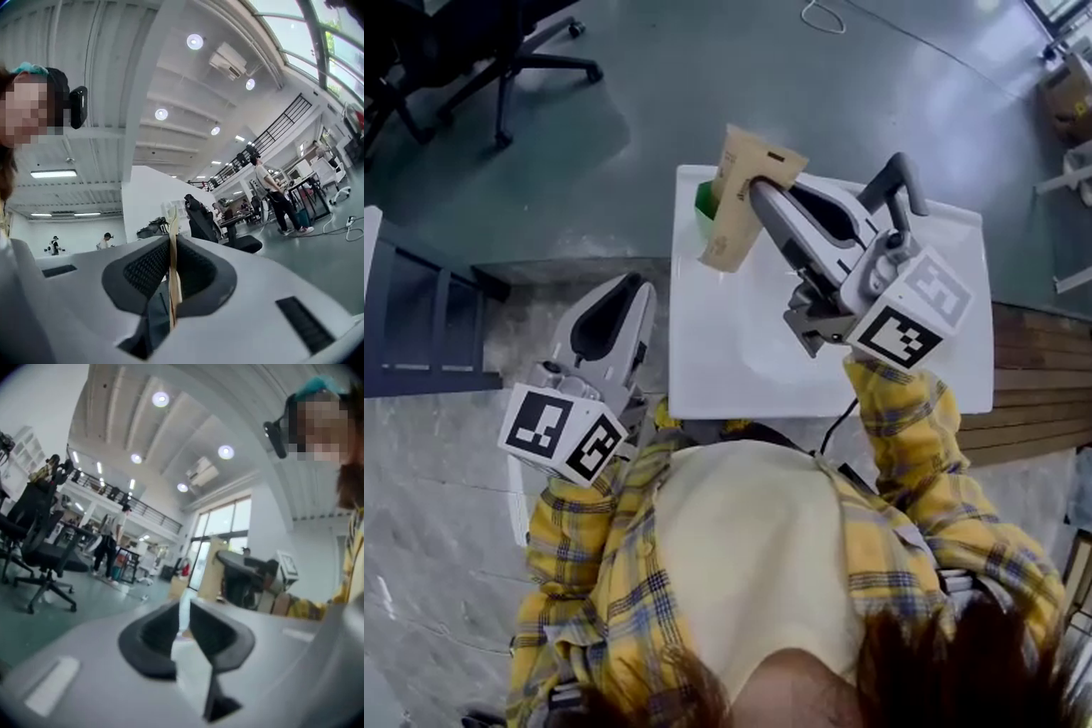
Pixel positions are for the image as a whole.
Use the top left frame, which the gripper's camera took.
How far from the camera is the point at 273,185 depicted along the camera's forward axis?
153.0 centimetres

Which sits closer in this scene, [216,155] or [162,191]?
[162,191]

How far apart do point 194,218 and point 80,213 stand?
516.1 centimetres

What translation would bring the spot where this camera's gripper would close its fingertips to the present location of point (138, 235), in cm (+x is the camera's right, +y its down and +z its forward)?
(-87.8, 106.5, 191.0)

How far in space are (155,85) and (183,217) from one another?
17.150 feet

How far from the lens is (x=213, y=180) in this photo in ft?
23.445

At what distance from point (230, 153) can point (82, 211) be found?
922.9 cm

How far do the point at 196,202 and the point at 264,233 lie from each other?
7.365 ft

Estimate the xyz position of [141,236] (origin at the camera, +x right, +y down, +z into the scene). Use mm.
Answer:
(-820, 1126, 1948)

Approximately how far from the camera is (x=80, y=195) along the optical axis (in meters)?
2.790

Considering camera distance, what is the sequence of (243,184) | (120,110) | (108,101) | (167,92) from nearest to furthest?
(108,101) < (120,110) < (167,92) < (243,184)

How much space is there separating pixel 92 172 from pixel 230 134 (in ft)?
22.208

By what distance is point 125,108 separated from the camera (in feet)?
4.306

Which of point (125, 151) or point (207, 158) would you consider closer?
point (125, 151)

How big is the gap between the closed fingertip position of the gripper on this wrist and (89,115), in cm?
199.7

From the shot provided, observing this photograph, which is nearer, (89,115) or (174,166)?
(89,115)

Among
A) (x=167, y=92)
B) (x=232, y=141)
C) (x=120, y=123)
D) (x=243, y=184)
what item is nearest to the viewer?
(x=120, y=123)

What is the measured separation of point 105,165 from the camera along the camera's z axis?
215.1 centimetres

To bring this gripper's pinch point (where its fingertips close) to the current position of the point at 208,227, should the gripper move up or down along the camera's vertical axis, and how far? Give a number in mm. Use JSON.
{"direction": "down", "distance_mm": 475}

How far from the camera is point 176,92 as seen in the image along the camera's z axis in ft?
12.565

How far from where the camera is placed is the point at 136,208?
262.2cm

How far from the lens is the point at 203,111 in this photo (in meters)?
5.004

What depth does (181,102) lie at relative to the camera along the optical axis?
4.314 meters

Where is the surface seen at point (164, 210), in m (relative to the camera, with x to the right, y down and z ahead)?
(-0.555, 0.930, 3.355)

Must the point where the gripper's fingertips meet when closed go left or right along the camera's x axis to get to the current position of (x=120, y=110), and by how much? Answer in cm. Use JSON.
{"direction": "left", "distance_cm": 90.0}

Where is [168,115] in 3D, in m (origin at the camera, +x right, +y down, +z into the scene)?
(-0.600, -3.238, 4.720)

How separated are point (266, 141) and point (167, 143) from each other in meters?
5.294
